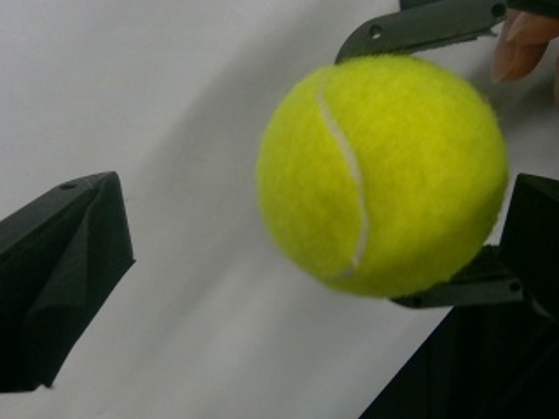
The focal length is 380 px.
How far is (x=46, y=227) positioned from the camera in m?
0.066

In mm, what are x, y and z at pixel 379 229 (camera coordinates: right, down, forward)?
(27, 5, 100)

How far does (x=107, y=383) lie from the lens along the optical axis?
19.0cm

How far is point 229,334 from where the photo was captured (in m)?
0.192

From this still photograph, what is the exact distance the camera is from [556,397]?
0.225m

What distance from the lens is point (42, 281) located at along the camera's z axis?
2.56 inches

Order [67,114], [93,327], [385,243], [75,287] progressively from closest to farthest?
[75,287], [385,243], [67,114], [93,327]

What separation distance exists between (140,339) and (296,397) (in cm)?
8.7

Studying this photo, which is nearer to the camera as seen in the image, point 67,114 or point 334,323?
point 67,114

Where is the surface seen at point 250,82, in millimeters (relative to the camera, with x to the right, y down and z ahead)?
(-13, -56, 169)

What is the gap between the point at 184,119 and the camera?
0.554 feet

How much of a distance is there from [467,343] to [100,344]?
19.5 centimetres

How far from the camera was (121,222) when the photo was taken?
0.294ft

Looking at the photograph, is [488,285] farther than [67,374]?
No

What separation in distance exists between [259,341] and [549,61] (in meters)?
0.204

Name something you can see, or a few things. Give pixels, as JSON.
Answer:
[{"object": "ball", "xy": [383, 175]}]

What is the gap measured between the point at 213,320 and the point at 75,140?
0.103 metres

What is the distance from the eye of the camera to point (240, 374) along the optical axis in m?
0.197
